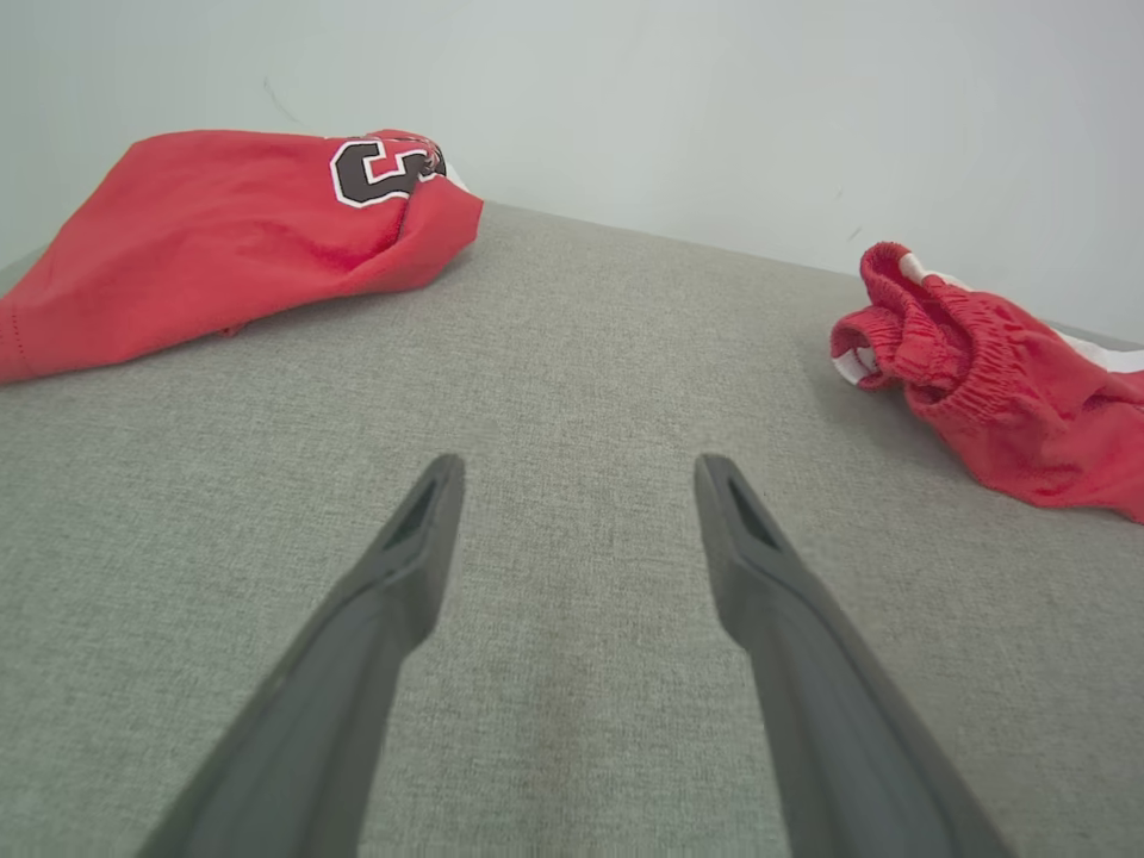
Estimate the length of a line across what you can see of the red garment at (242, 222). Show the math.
Real size ≈ 18.9 cm
Edges: (23, 278), (445, 172)
Size in pixels = √((445 - 23)² + (278 - 172)²) = 435 px
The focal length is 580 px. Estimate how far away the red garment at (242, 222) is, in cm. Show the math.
Distance = focal length × real size / size in pixels = 580 × 18.9 / 435 = 25.2 cm
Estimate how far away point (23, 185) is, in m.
0.541
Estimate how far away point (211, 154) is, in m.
0.285
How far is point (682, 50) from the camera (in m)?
0.484
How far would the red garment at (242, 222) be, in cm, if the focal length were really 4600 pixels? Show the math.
Distance = focal length × real size / size in pixels = 4600 × 18.9 / 435 = 199.9 cm
